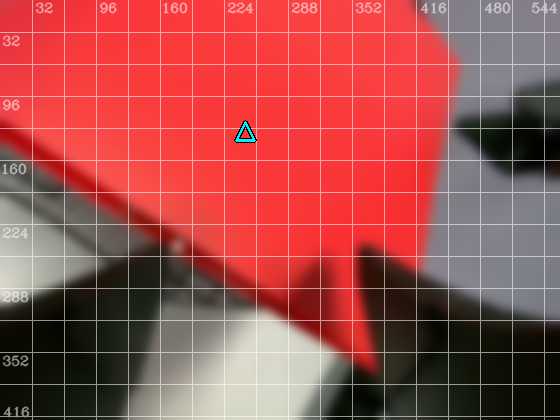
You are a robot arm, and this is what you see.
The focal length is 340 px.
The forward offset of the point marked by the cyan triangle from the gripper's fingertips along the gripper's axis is 52 mm.
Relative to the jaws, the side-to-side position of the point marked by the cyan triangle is 8 mm to the left.
